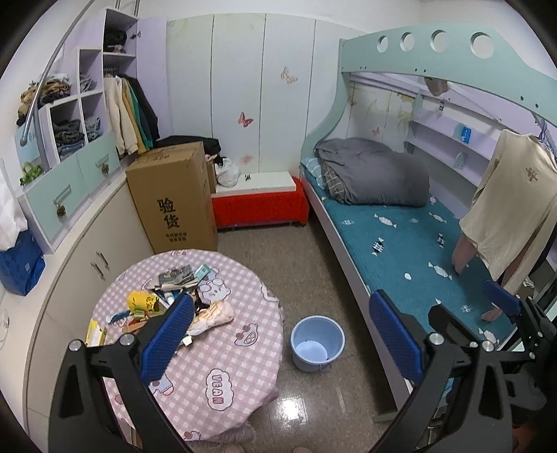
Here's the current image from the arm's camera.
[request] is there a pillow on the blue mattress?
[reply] Yes, a dark grey pillow is at the far end of it.
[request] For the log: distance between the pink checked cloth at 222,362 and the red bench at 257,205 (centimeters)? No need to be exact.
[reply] roughly 138 cm
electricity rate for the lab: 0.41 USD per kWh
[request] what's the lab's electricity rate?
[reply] 0.41 USD per kWh
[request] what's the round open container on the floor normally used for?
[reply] It's normally used for holding or carrying water or other stuff.
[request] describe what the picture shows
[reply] A small model-like bedroom with a bed on the right, a cluttered patterned table on the left, cabinets and a cardboard box at the back, and black gripper parts along the bottom edge.
